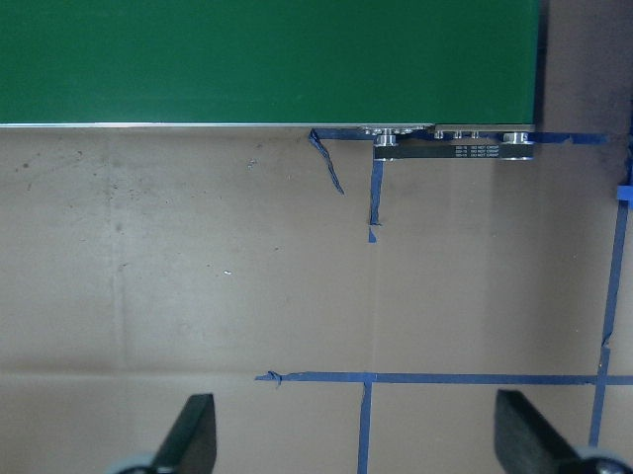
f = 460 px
What's the depth to pixel (x=1, y=92)? Answer in meters. Round it. Number only. Answer: 0.35
Is it pixel (x=392, y=86) or pixel (x=597, y=369) that's closer to the camera? Answer: pixel (x=392, y=86)
Depth comparison between pixel (x=521, y=425) and pixel (x=310, y=282): which is farther? Answer: pixel (x=310, y=282)
In this picture, how far from the camera is pixel (x=435, y=433)? Answer in meters. Round it. Number only. Answer: 0.47
Let me know the depth of pixel (x=317, y=201). Answer in meters. Round it. Number only. Answer: 0.44
how far pixel (x=392, y=86) from pixel (x=435, y=433)
Answer in meters. Round it. Number only. Answer: 0.35
What is the Euclidean distance between pixel (x=310, y=282) and pixel (x=1, y=92)? Answer in meters. Round it. Number only. Answer: 0.30
Give me the direct distance from pixel (x=317, y=201) to pixel (x=597, y=369). Answer in meters. Round it. Number only. Answer: 0.33
